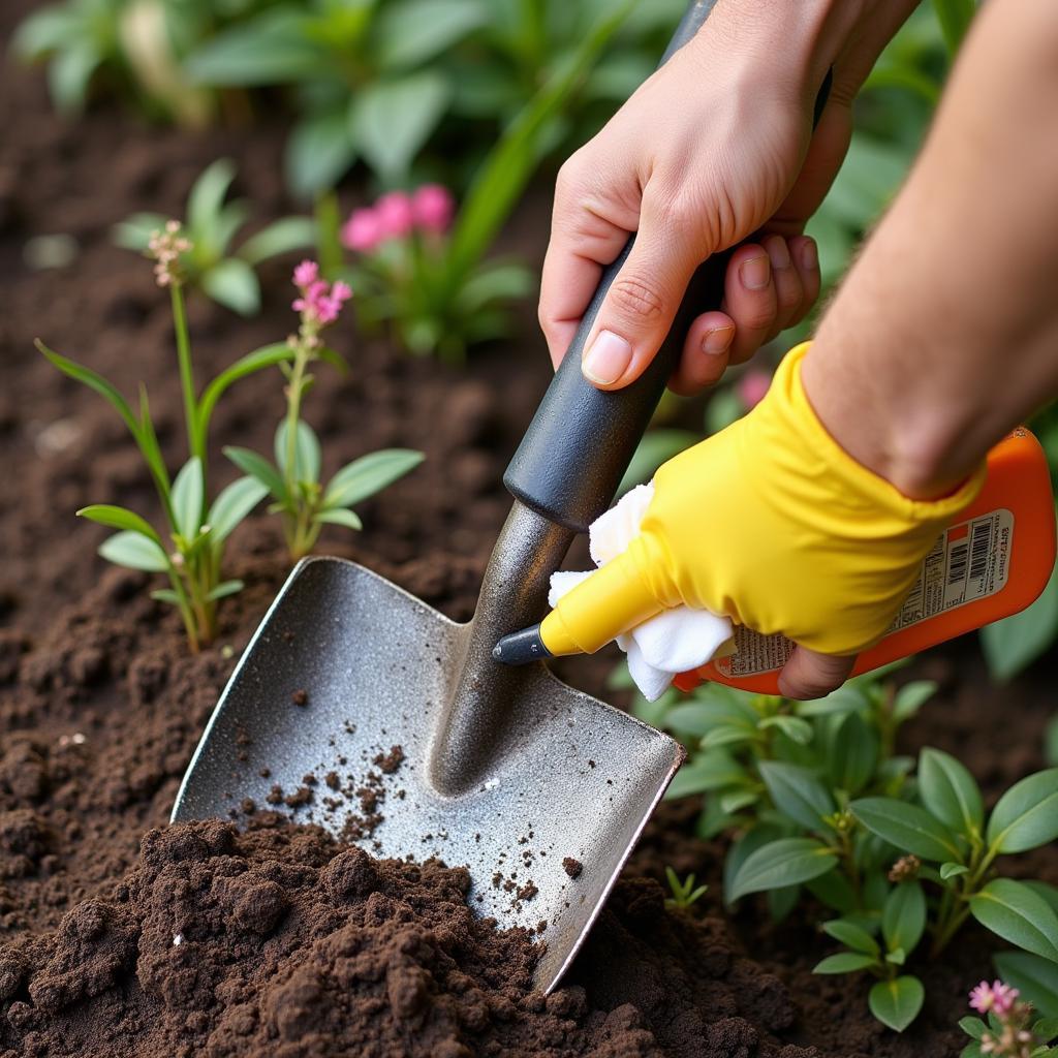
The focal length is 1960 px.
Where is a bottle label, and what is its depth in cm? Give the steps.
Location: (929, 597)
Endpoints: (723, 673), (1012, 541)
Size in pixels = √((1012 − 723)² + (673 − 541)²) = 318 px
Actual size ≈ 10.9 cm
Depth = focal length × actual size / size in pixels = 1960 × 10.9 / 318 = 67.2 cm
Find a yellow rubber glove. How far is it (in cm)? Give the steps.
Location: (765, 537)
Endpoints: (542, 623), (981, 480)
Size in pixels = √((981 − 542)² + (623 − 480)²) = 462 px
Actual size ≈ 14.8 cm
Depth = focal length × actual size / size in pixels = 1960 × 14.8 / 462 = 62.8 cm
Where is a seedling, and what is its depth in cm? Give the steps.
Location: (186, 490)
Endpoints: (167, 223), (192, 649)
Size in pixels = √((192 − 167)² + (649 − 223)²) = 427 px
Actual size ≈ 17.5 cm
Depth = focal length × actual size / size in pixels = 1960 × 17.5 / 427 = 80.3 cm
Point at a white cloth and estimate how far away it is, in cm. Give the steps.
Location: (660, 631)
Endpoints: (601, 516), (684, 670)
Size in pixels = √((684 − 601)² + (670 − 516)²) = 175 px
Actual size ≈ 5.9 cm
Depth = focal length × actual size / size in pixels = 1960 × 5.9 / 175 = 66.1 cm
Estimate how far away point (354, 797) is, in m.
0.76
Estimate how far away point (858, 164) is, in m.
1.04
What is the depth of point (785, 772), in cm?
76.7
